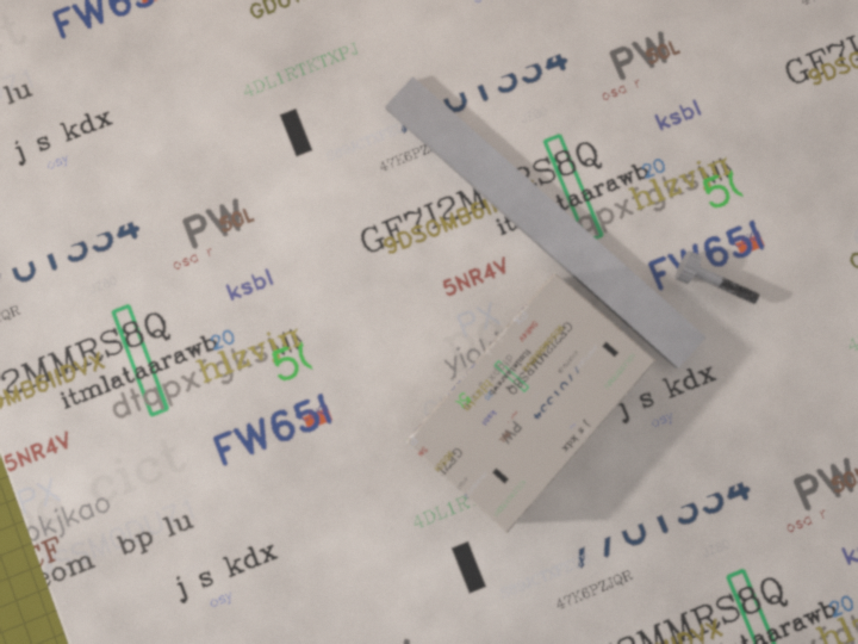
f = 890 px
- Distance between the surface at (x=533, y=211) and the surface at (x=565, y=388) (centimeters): 9
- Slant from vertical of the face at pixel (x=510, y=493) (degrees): 90
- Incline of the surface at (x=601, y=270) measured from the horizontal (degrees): 0
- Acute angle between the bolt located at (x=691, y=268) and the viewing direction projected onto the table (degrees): 65
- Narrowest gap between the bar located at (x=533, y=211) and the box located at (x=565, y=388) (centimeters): 1
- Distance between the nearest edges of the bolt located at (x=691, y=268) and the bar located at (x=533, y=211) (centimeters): 1
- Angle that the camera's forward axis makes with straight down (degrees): 5
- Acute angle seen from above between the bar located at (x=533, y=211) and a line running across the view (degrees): 42
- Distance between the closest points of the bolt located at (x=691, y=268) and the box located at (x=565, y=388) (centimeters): 4
